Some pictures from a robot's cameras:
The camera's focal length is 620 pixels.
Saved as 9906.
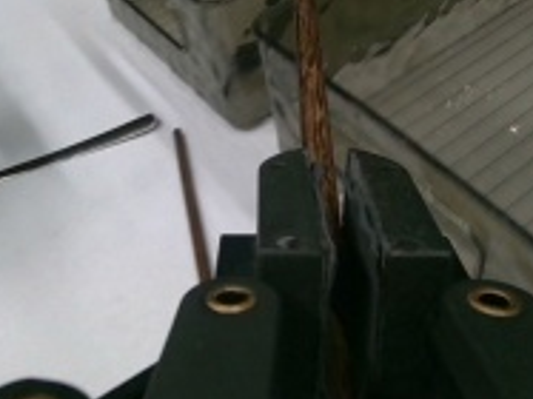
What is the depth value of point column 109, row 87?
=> Its depth is about 34.1 centimeters.
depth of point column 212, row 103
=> 31.2 centimeters, roughly.
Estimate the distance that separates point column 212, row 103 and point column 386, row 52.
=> They're about 9.0 centimeters apart.
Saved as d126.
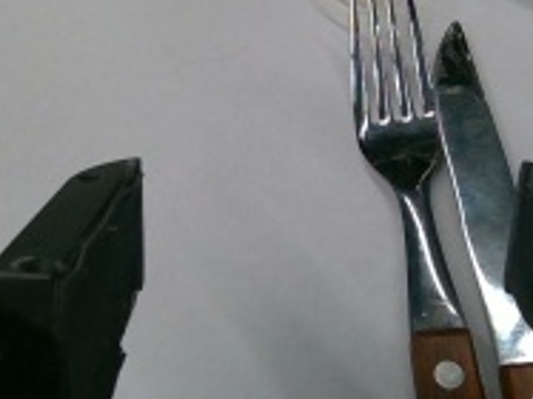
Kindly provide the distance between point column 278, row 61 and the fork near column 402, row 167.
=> ~6.0 centimeters
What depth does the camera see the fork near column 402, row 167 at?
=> Somewhere near 16.5 centimeters.
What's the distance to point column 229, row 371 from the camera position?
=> That's 14.8 centimeters.
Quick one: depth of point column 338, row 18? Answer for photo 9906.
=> Close to 26.5 centimeters.
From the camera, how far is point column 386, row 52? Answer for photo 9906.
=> Approximately 29.6 centimeters.
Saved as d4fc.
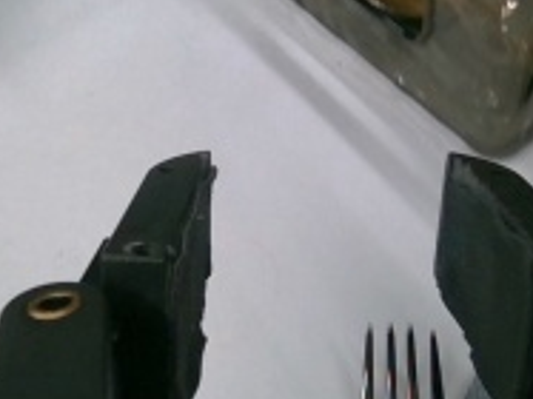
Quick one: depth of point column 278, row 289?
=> Point column 278, row 289 sits about 19.5 centimeters away.
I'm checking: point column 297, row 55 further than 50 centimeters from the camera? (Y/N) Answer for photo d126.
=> N
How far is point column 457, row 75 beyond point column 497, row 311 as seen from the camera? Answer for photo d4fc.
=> by 10.9 centimeters
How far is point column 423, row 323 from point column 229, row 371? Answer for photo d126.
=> Straight line: 4.6 centimeters.
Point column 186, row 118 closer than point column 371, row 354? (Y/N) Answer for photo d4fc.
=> N
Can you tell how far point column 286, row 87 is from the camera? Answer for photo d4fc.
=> Point column 286, row 87 sits about 23.7 centimeters away.
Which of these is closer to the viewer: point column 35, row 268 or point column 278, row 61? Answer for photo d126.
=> Pretty sure it's point column 35, row 268.
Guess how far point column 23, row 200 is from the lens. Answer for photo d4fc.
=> 23.2 centimeters from the camera.
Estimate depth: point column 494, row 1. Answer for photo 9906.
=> Close to 32.1 centimeters.
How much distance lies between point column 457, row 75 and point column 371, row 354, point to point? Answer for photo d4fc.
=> Around 8.8 centimeters, point to point.
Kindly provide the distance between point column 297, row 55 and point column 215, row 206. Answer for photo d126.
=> Straight line: 6.0 centimeters.
